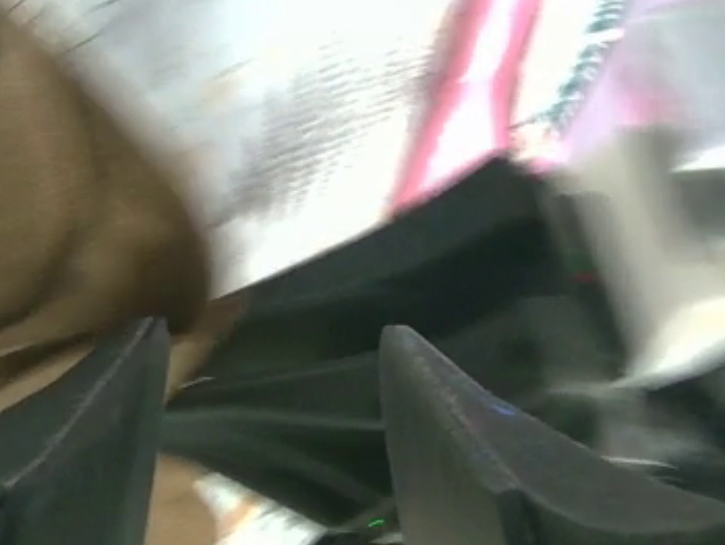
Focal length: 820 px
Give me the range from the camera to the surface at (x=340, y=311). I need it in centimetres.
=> Its depth is about 21 centimetres.
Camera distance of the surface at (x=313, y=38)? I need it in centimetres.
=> That's 28 centimetres.
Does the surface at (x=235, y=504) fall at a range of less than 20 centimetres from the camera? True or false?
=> false
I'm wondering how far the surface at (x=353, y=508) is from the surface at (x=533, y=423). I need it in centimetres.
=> Close to 14 centimetres.
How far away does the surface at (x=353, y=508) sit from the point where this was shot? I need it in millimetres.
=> Maybe 226 millimetres.
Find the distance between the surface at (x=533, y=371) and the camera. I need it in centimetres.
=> Around 17 centimetres.
